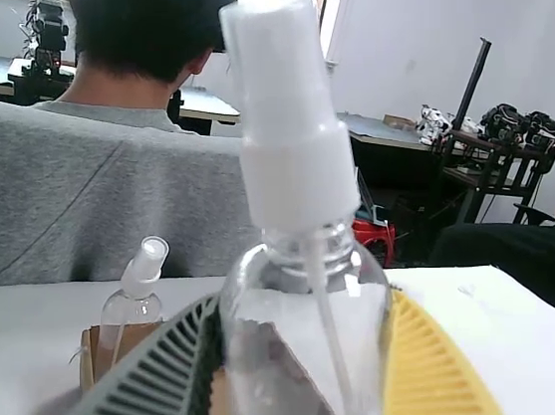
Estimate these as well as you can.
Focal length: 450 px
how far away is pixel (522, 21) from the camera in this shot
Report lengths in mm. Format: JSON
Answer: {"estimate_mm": 2921}
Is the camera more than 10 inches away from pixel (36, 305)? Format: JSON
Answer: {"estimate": true}
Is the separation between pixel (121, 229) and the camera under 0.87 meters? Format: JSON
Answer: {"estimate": true}
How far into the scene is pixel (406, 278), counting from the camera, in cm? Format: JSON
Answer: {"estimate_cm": 68.6}
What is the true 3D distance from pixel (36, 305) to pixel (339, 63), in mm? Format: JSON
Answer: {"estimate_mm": 2555}
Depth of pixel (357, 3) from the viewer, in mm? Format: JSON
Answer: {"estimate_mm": 2648}
